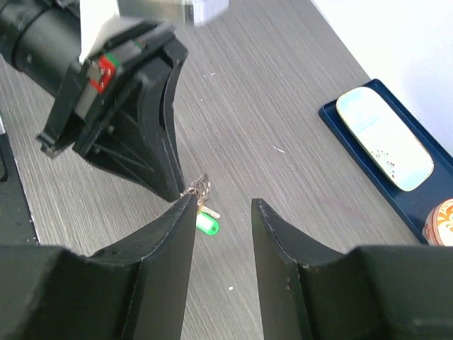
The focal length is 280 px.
Question: Exercise: find the lateral displacement from the fingertips to the green key at pixel (x=206, y=224).
1) right: 2.8 cm 2) left: 2.8 cm
Answer: 2)

Question: Say the depth of the green key at pixel (x=206, y=224).
1) 39.1 cm 2) 18.6 cm
Answer: 1)

